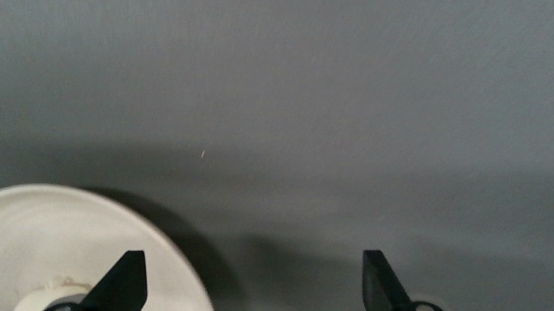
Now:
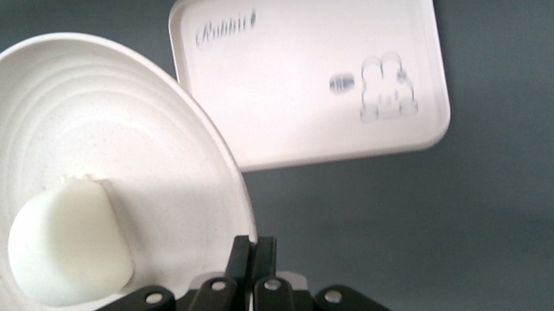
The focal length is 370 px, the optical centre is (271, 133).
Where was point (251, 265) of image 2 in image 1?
on the gripper
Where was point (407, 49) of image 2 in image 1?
out of view
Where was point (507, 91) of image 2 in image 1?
out of view
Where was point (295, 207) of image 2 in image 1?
[52, 38]
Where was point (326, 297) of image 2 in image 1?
on the gripper
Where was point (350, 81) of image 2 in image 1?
out of view
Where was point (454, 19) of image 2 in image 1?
out of view
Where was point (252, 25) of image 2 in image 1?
out of view
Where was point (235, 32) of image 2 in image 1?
out of view
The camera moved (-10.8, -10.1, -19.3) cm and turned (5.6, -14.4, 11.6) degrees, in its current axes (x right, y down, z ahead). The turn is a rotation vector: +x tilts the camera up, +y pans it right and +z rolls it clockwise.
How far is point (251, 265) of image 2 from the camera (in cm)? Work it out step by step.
In image 1: it moves with the camera, so can't triangulate
Depth ≈ 14.2 cm
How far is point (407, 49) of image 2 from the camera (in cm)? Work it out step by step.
In image 1: out of view, so can't triangulate
Depth ≈ 38.0 cm
